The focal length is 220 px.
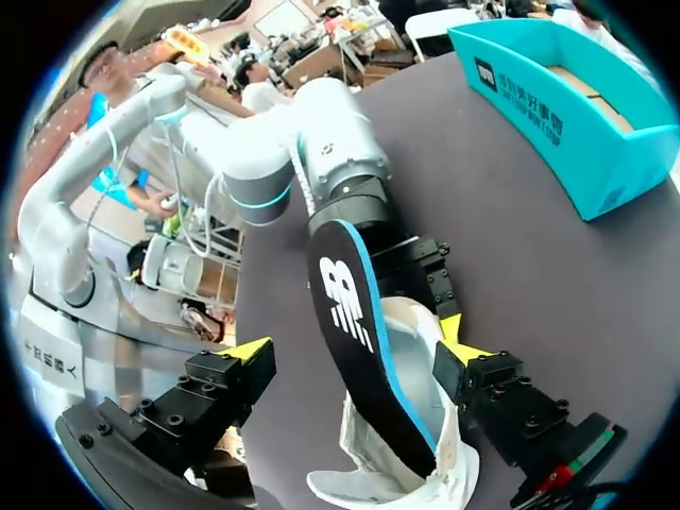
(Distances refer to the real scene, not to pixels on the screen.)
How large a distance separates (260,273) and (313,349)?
219 millimetres

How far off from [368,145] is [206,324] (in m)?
2.189

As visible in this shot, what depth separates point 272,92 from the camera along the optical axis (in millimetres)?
1137

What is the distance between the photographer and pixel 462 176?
27.1 cm

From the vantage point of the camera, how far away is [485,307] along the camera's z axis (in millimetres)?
209

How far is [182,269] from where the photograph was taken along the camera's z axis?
1441 mm

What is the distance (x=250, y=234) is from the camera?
529 mm

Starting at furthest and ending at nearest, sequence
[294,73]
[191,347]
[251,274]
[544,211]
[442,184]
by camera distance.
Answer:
1. [294,73]
2. [191,347]
3. [251,274]
4. [442,184]
5. [544,211]

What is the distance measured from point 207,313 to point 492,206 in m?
2.245

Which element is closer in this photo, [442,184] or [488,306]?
[488,306]

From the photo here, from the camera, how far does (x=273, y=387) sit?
1.063 ft

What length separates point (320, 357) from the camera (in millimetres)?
298

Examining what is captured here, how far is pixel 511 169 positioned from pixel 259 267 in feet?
1.617

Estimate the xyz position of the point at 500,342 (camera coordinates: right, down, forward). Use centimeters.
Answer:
(15.1, 8.4, 18.6)

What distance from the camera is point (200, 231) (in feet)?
5.380

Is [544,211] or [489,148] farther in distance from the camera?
[489,148]

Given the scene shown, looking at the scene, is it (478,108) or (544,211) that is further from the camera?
(478,108)

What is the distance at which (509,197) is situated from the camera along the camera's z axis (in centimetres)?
22.6

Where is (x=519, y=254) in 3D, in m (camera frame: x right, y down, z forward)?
(0.184, -0.008, 0.203)

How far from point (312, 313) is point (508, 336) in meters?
0.268

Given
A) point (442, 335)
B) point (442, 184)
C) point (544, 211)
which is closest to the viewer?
point (442, 335)

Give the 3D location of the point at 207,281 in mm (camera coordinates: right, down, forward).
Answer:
(-1295, 172, 1657)

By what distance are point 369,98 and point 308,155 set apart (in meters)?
0.401
